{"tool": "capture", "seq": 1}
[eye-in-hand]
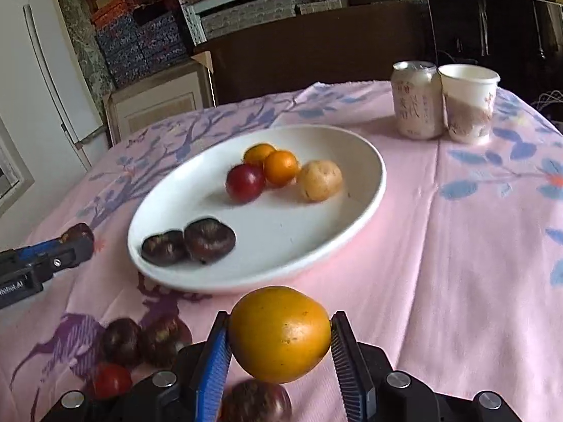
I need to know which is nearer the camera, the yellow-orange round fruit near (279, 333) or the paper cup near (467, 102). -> the yellow-orange round fruit
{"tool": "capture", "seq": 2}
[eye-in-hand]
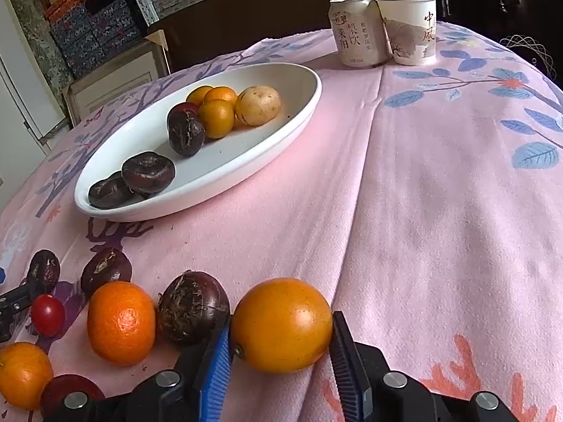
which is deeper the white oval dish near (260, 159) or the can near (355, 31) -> the can
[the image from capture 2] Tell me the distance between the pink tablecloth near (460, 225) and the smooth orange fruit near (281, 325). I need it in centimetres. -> 10.8 centimetres
